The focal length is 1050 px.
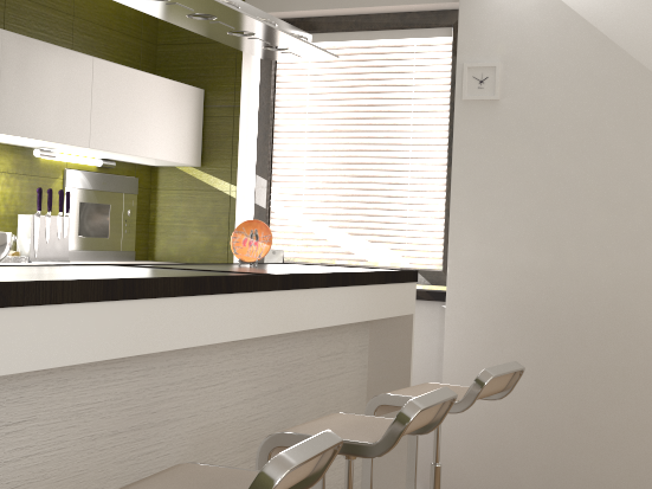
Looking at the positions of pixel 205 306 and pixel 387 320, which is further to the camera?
pixel 387 320

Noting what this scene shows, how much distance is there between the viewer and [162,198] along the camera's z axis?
19.6 feet

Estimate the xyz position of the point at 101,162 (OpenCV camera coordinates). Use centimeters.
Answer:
(-118, -43, 548)

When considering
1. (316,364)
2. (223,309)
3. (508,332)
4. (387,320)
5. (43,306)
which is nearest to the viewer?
(43,306)

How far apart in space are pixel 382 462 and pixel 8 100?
7.47 feet

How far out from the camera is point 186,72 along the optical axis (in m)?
5.92

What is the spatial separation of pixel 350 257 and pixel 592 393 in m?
1.50

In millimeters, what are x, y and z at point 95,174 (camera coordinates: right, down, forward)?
(-1213, -367, 5472)

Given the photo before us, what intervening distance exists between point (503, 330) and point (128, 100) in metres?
2.16

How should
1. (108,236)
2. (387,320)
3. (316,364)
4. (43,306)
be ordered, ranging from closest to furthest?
1. (43,306)
2. (316,364)
3. (387,320)
4. (108,236)

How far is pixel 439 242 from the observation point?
5550 millimetres

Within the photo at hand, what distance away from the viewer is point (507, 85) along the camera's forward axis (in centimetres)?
510

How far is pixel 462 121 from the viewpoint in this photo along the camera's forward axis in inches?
204

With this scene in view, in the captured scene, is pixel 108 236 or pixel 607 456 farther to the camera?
pixel 108 236

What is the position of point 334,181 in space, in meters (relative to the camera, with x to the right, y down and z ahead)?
(0.04, -0.34, 5.77)

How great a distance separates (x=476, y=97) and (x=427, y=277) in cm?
99

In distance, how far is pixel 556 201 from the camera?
5008 mm

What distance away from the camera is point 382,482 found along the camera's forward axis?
475 cm

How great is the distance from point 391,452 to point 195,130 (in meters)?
2.14

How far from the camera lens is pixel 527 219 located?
5.06 metres

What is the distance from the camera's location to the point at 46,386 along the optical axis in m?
2.63

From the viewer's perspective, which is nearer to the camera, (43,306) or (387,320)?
(43,306)

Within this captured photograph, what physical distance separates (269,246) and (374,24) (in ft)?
6.23
